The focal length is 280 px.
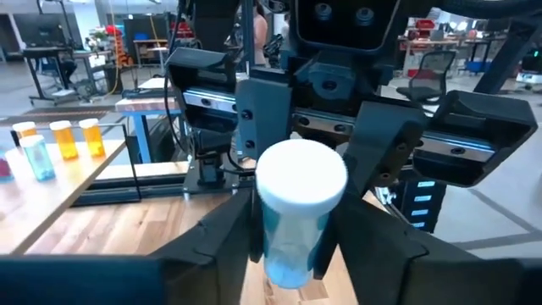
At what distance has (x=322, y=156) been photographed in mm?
89

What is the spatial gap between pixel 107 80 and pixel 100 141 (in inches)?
202.67

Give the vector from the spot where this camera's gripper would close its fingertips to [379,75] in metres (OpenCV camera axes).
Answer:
(0.042, -0.058, 0.024)

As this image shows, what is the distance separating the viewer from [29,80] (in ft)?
15.019

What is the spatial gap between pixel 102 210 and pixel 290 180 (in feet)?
2.009

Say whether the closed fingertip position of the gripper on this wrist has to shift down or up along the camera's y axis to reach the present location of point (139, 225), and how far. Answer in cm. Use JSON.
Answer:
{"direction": "down", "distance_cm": 11.6}

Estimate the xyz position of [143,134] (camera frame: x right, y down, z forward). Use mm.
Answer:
(-741, -117, 1567)

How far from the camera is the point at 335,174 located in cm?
8.5

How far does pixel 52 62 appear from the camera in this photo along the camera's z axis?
4335 mm

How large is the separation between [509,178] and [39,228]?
2.966m

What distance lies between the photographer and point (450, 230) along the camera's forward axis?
1.668m

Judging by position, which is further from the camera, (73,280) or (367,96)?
(367,96)

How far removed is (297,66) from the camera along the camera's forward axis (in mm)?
141

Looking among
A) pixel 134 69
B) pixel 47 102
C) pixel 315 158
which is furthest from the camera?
pixel 134 69

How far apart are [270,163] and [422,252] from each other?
0.157 ft

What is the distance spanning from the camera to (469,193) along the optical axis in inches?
80.94

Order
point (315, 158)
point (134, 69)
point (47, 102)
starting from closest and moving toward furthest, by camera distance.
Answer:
1. point (315, 158)
2. point (47, 102)
3. point (134, 69)

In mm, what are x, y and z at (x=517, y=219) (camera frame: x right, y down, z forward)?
(1593, 419, 1770)

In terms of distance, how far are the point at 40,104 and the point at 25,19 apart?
1282mm

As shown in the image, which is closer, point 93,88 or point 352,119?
point 352,119

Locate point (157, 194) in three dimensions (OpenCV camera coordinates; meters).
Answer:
(-0.256, 0.088, 0.611)

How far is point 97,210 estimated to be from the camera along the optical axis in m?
0.567

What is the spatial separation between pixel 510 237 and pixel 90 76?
221.62 inches

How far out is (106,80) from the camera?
4.745 m

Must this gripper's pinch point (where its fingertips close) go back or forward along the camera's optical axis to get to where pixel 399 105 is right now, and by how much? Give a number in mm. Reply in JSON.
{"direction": "forward", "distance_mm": 22}

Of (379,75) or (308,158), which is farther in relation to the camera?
(379,75)

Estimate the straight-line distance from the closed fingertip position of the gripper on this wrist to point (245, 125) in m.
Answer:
0.060
